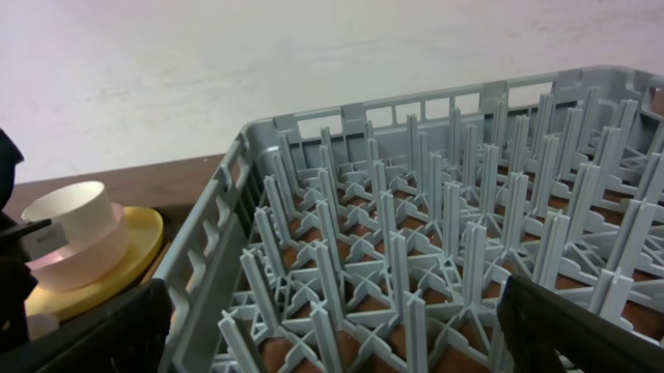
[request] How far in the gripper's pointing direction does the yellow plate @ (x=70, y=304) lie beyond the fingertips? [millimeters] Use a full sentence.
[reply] The along-axis distance from the fingertips to the yellow plate @ (x=70, y=304) works out to 177 mm.
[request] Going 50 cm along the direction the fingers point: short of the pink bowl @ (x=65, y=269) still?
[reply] nope
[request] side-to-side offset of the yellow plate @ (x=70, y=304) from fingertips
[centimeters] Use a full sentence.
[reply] The arm's lateral step to align the jaws with the yellow plate @ (x=70, y=304) is 25.7 cm left.
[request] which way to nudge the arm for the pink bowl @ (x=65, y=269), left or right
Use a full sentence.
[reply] Relative to my fingers, the pink bowl @ (x=65, y=269) is on my left.
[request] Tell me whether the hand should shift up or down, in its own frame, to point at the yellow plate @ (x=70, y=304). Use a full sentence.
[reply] For pointing at the yellow plate @ (x=70, y=304), the required vertical shift in the tool frame is down.
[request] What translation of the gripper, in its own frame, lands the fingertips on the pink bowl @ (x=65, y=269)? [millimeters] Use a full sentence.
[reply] In the tool frame, the offset from the fingertips to the pink bowl @ (x=65, y=269) is 272 mm left, 151 mm down and 202 mm forward.
